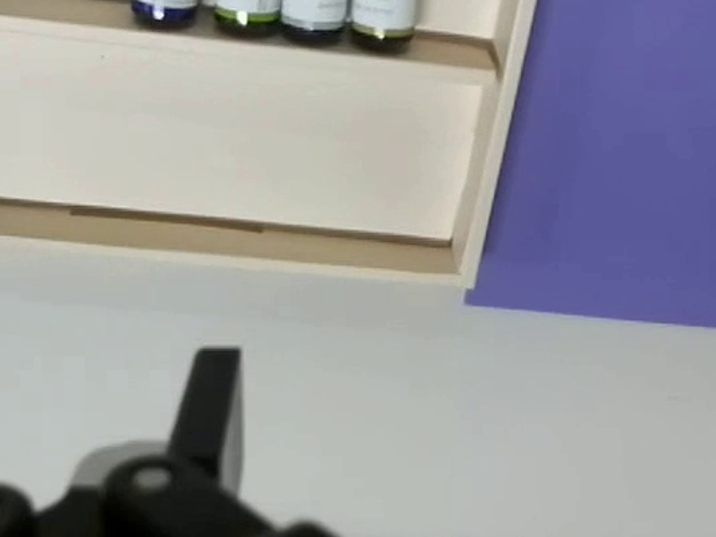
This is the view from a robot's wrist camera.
1. depth of pixel (61, 432)
18.6 in
2. what is distance of pixel (435, 388) to the camera
18.5 in
3. Tell me how far into the scene pixel (11, 104) sits, measured from the camera.
15.4 in
4. Tell me how far into the scene pixel (315, 27) sits, measured from the camera.
14.3 in
